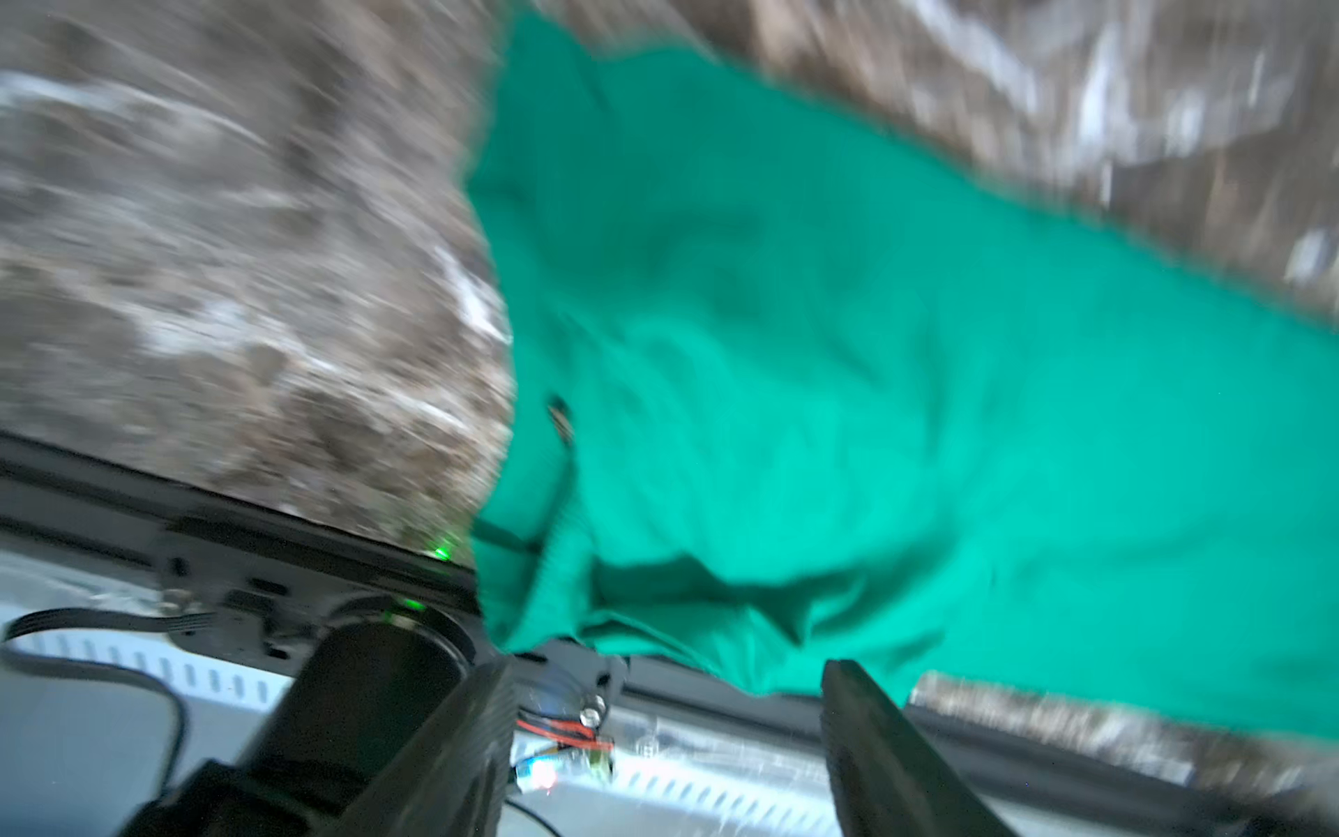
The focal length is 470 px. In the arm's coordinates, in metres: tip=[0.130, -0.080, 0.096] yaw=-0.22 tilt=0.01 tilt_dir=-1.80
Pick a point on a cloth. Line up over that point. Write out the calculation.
Cloth: pixel (950, 440)
Spot straight below the gripper: (664, 464)
Gap right in the image ≈ 0.097 m
Gap up in the image ≈ 0.008 m
Image right, in the arm's axes = (cos(yaw), sin(yaw)) = (cos(-0.22), sin(-0.22)) = (0.976, -0.218)
Image up, in the arm's axes = (-sin(yaw), cos(yaw)) = (0.218, 0.976)
Move = gap right · image right + gap up · image up = 0.097 · (0.976, -0.218) + 0.008 · (0.218, 0.976) = (0.096, -0.013) m
New position = tip + move = (0.130, -0.080) + (0.096, -0.013) = (0.226, -0.093) m
Distance to move = √(0.096² + (-0.013)²) = 0.097 m
Lined up already (within 0.02 m)? 0.097 ≥ 0.02, so no
